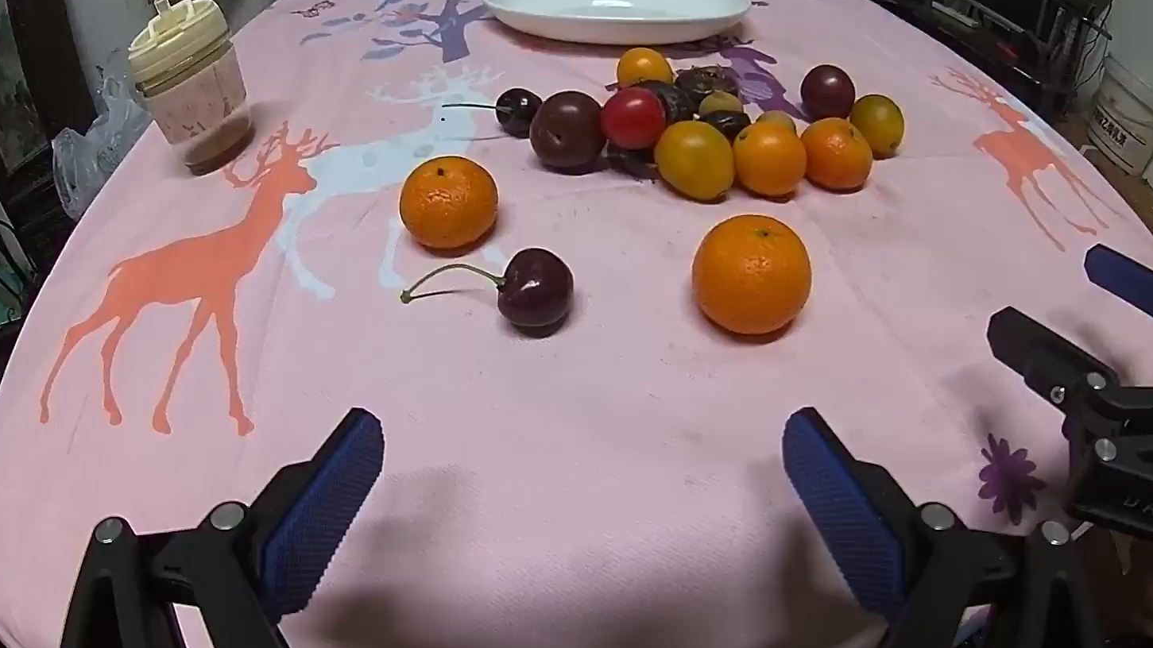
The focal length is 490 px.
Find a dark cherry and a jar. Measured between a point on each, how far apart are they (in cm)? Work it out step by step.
Dark cherry: at (568, 136), depth ≈ 23.5 cm
Jar: at (206, 61), depth ≈ 23.3 cm
Difference in the image plane ≈ 25.9 cm
Depth difference = 23.5 - 23.3 = 0.2 cm
Straight-line distance = √(difference in the image plane² + depth difference²) = √(25.9² + 0.2²) = 25.9 cm
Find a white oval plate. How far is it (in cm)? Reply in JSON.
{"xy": [608, 4], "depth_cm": 45.4}
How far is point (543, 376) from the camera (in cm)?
16.9
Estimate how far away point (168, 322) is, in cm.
18.6
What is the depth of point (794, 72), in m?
0.346
